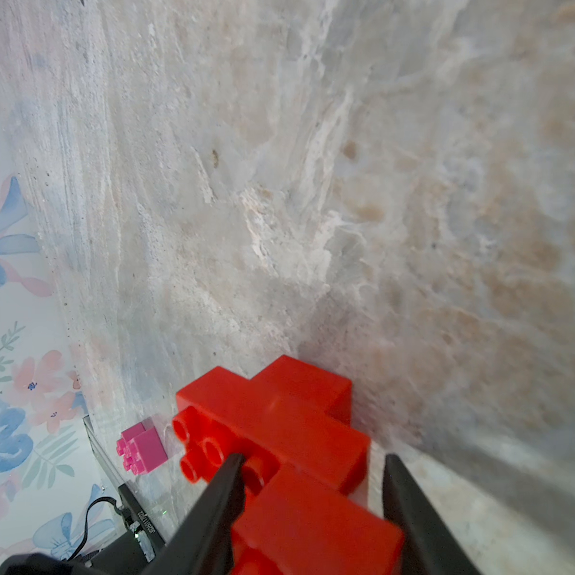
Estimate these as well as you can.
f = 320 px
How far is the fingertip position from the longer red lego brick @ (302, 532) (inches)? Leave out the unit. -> 1.2
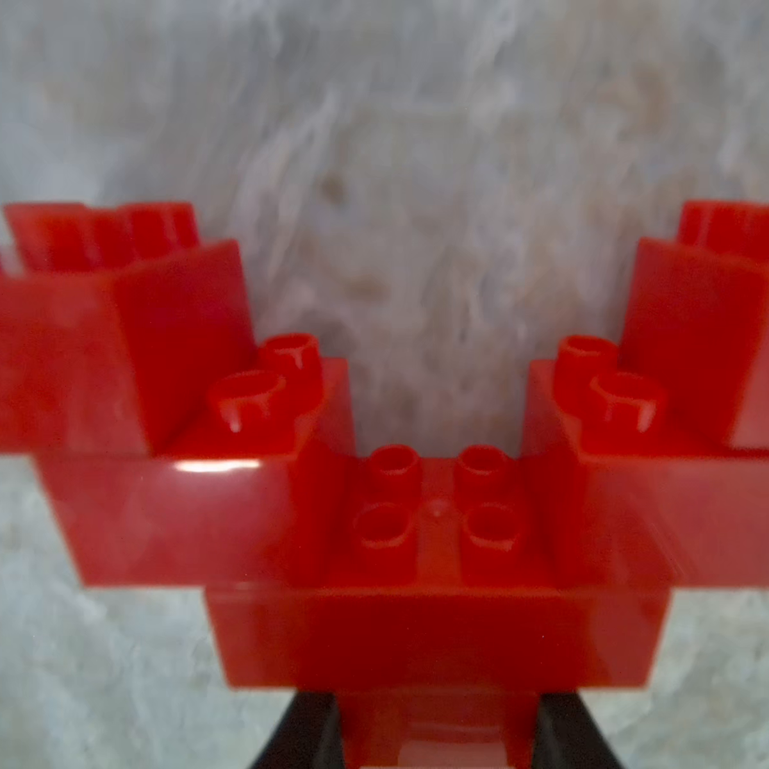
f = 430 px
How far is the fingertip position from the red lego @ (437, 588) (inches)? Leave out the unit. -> 1.7
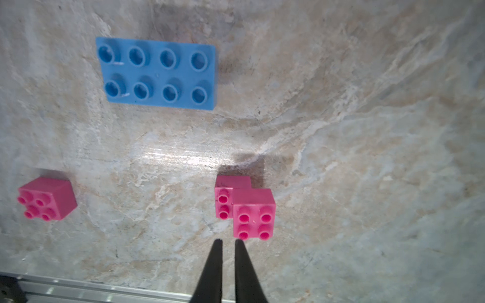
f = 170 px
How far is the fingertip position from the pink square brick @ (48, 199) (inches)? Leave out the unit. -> 7.0
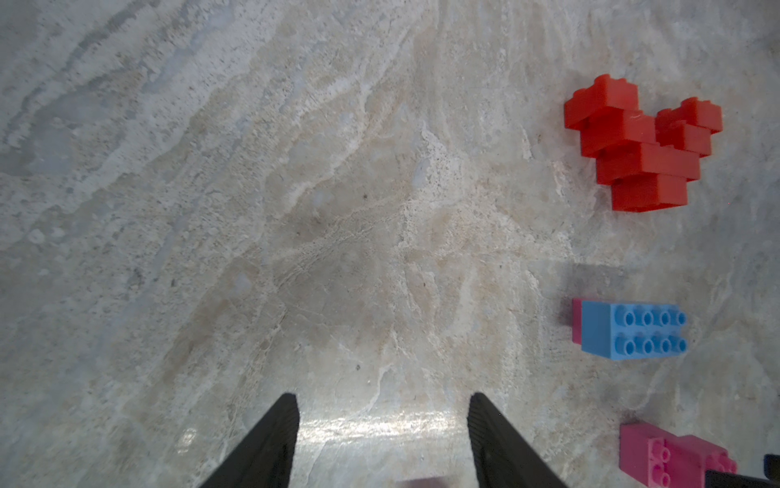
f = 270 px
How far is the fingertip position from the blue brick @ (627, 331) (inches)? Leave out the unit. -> 6.6
